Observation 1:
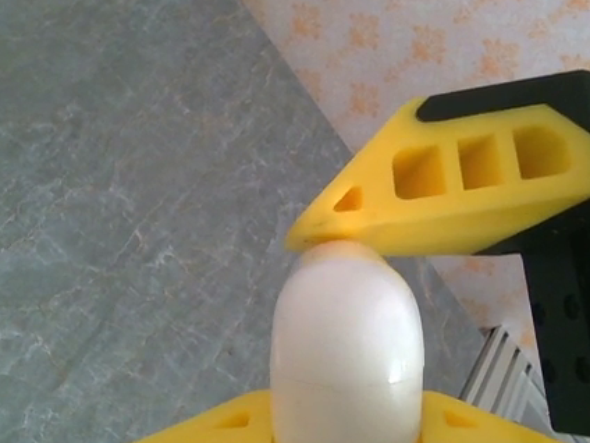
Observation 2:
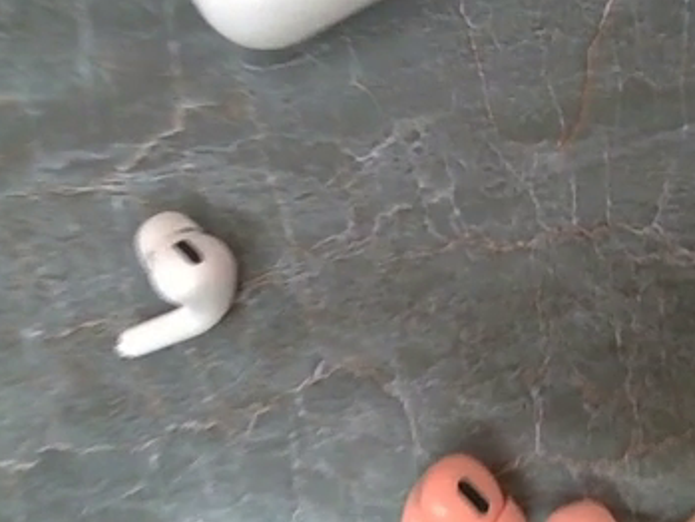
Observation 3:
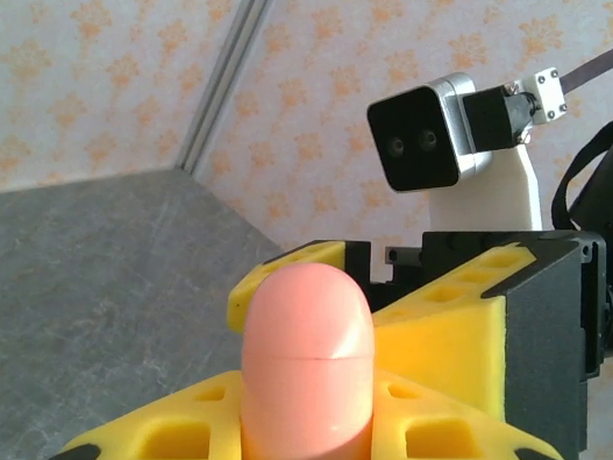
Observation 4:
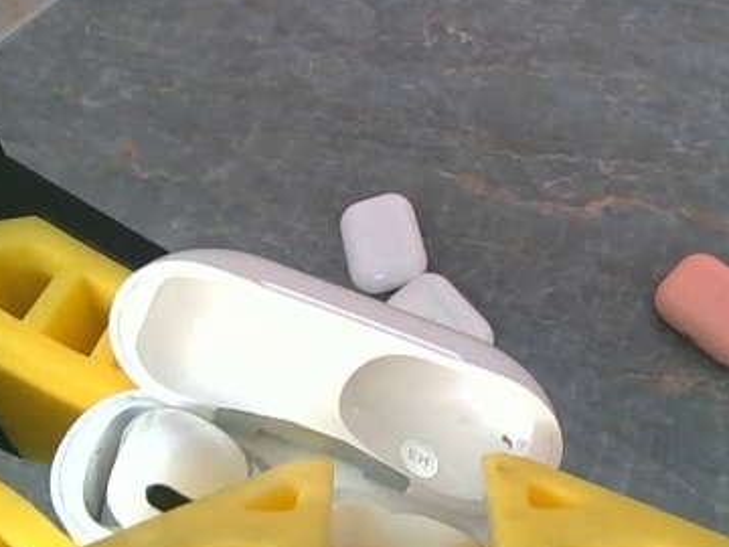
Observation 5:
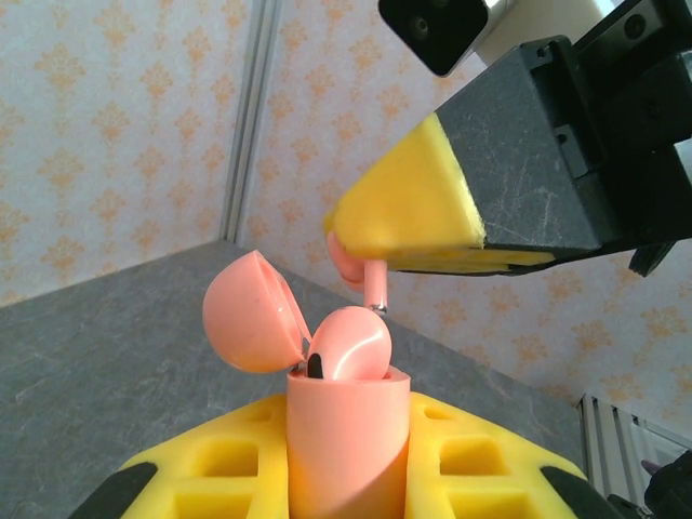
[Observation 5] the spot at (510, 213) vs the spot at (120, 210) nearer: The spot at (510, 213)
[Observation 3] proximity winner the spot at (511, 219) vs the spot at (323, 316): The spot at (323, 316)
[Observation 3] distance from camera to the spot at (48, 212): 56.9 cm
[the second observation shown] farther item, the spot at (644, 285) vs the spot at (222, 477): The spot at (222, 477)
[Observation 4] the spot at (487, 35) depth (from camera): 53.9 cm
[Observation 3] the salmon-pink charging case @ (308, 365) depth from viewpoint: 6.3 cm
